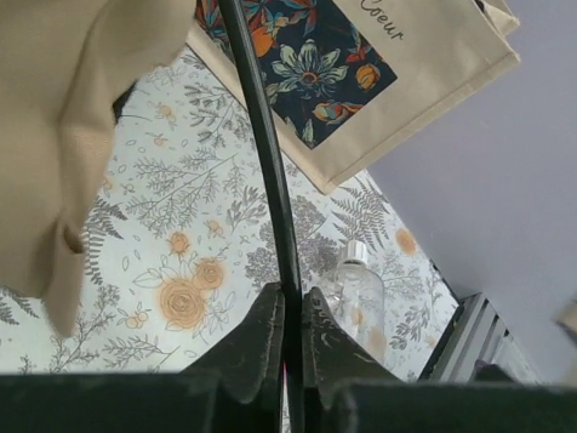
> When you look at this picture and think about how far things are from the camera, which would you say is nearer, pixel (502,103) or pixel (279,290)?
That would be pixel (279,290).
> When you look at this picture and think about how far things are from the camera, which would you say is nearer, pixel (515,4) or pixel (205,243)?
That would be pixel (205,243).
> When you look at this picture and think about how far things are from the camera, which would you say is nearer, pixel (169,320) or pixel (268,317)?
That would be pixel (268,317).
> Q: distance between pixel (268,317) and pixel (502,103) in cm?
Best guess: 59 centimetres.
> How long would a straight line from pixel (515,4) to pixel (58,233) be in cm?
Around 58 centimetres, point to point.
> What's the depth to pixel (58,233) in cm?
I'd estimate 15 centimetres.
